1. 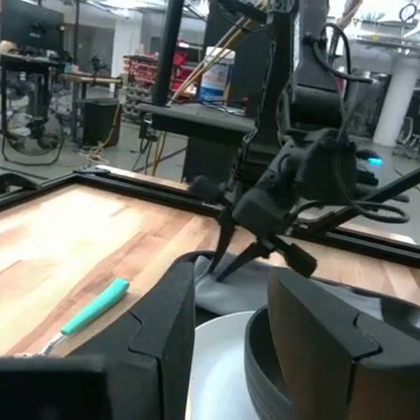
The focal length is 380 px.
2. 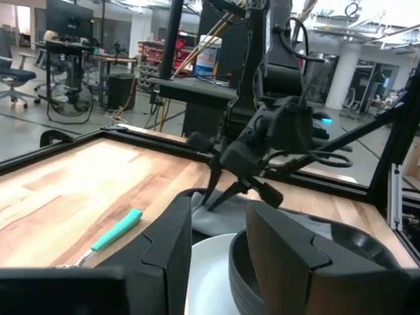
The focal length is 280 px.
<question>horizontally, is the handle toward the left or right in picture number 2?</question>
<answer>left</answer>
